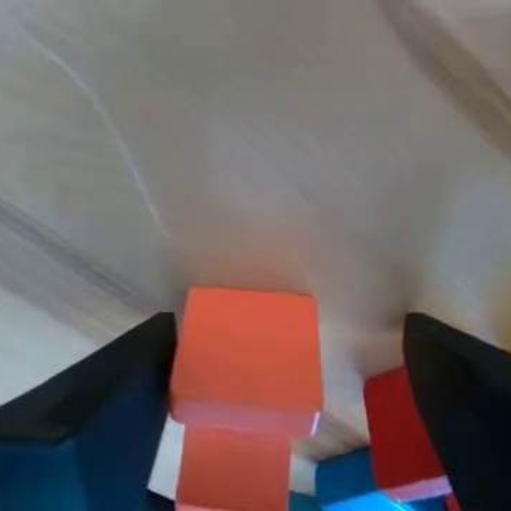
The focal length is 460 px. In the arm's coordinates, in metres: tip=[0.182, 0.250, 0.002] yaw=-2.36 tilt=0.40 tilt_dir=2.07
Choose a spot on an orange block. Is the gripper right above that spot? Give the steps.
Orange block: at (246, 354)
Going straight down, the gripper lands at: (295, 330)
Error right in the picture ≈ -0.010 m
Error up in the picture ≈ 0.010 m (as if seen from straight overhead; perspective puts the point's pixel below the landing spot)
Picture right, in the arm's axes = (cos(yaw), sin(yaw)) = (cos(-2.36), sin(-2.36)) = (-0.710, -0.704)
Picture up, in the arm's axes = (-sin(yaw), cos(yaw)) = (0.704, -0.710)
Move = error right * picture right + error up * picture up = -0.010 * (-0.710, -0.704) + 0.010 * (0.704, -0.710) = (0.014, 0.000) m
Goal = tip + move = (0.182, 0.250) + (0.014, 0.000) = (0.196, 0.250) m
Distance to move = sqrt(0.014^2 + 0.000^2) = 0.014 m
Lined up (within 0.02 m)? 0.014 < 0.02, so yes
